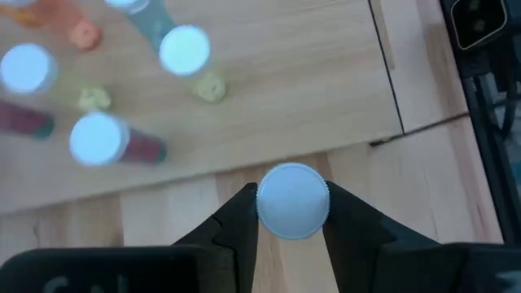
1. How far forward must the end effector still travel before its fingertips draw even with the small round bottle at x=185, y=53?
About 4.5 cm
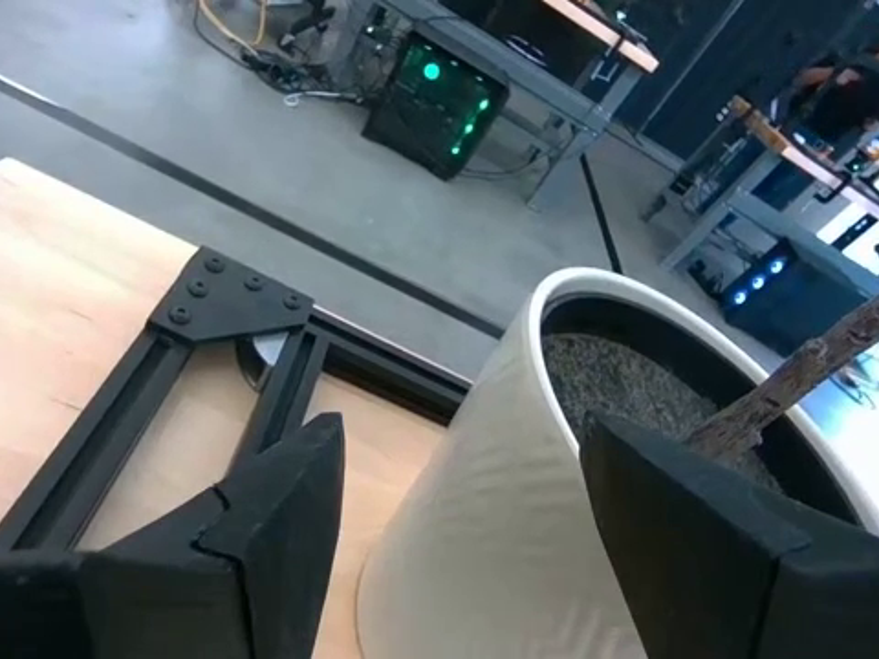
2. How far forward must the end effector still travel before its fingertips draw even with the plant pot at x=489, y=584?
About 2.2 cm
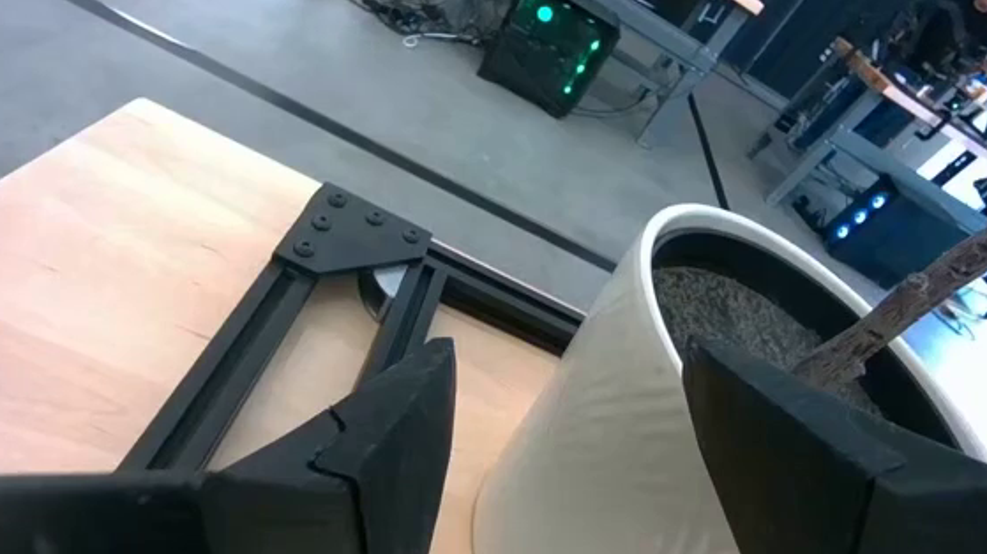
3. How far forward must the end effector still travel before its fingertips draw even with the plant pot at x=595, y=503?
About 2.3 cm
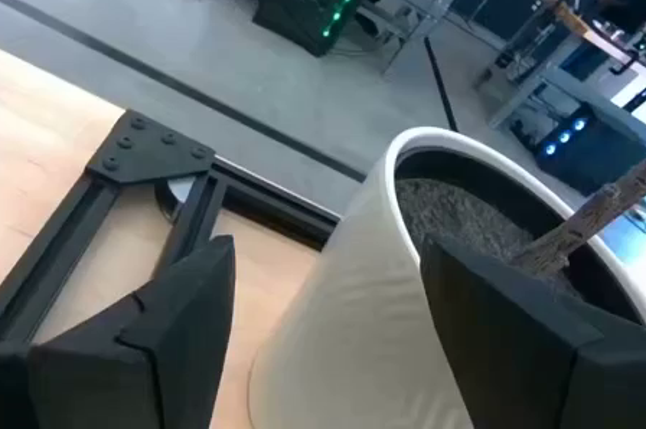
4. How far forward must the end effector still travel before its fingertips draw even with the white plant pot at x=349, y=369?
About 2.3 cm
